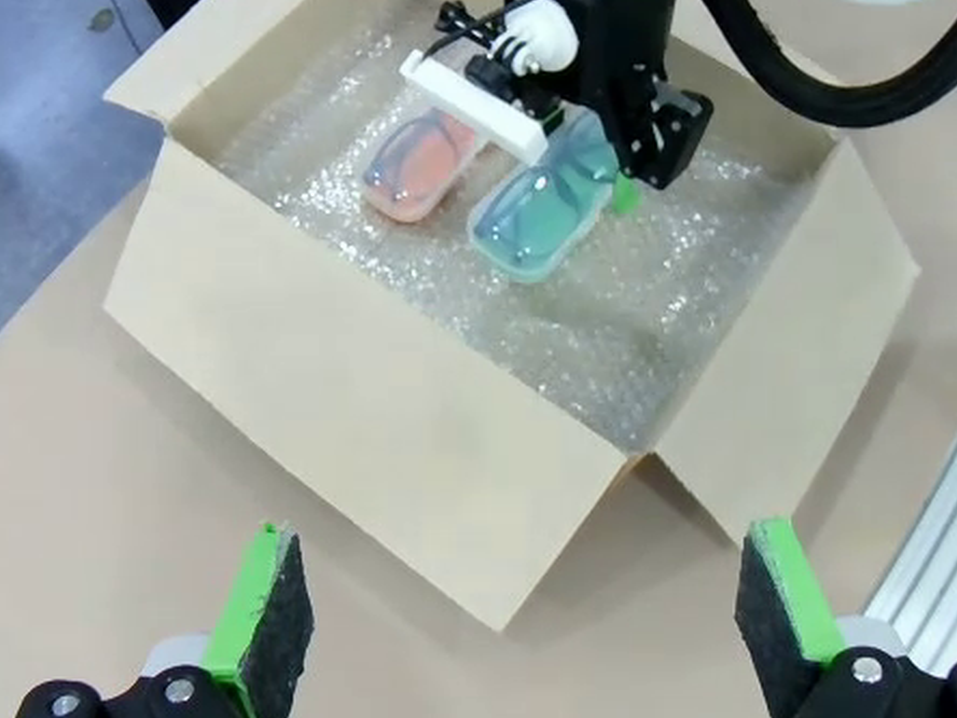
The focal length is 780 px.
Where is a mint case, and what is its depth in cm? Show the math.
Position in the image: (535, 212)
Opposite edges: (522, 169), (589, 230)
Size in the image = sqrt((589 - 522)^2 + (230 - 169)^2) = 91 px
Physical size: about 5.6 cm
Depth = focal length * physical size / size in the image = 780 * 5.6 / 91 = 48.0 cm
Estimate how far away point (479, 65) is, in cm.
34.6
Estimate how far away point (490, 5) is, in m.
0.569
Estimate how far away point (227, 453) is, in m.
0.491
